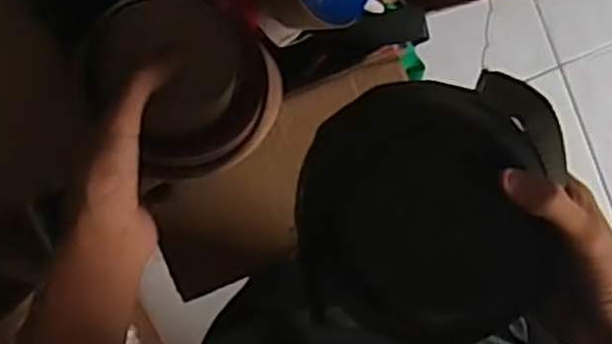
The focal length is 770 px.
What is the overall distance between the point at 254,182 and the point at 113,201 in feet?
0.537

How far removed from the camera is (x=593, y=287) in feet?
1.303

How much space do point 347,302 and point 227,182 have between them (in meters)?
0.169

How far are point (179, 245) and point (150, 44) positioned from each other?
152mm

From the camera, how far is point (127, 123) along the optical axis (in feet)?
1.417

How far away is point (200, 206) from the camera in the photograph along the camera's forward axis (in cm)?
55.5

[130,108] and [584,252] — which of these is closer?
[584,252]

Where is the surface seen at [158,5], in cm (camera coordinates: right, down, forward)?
(-9.1, -10.2, 47.5)

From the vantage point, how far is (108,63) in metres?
0.477

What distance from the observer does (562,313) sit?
0.420 m

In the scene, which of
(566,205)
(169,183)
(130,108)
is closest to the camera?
(566,205)

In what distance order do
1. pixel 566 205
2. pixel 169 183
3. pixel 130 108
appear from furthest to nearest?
pixel 169 183 → pixel 130 108 → pixel 566 205

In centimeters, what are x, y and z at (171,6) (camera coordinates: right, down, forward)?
(-8.3, -10.3, 47.9)

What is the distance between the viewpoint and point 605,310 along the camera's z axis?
0.399 m

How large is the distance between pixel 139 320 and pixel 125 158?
0.813 meters

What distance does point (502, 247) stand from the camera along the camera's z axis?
16.15 inches

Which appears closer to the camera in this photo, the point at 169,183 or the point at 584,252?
the point at 584,252

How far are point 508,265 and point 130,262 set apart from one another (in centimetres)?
20.4

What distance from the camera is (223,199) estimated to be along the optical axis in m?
0.559

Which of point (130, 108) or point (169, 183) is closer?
point (130, 108)

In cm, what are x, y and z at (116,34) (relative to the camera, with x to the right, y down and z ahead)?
(-11.5, -8.3, 47.2)

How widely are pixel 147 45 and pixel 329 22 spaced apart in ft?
0.402

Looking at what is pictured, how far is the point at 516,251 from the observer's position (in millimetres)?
408
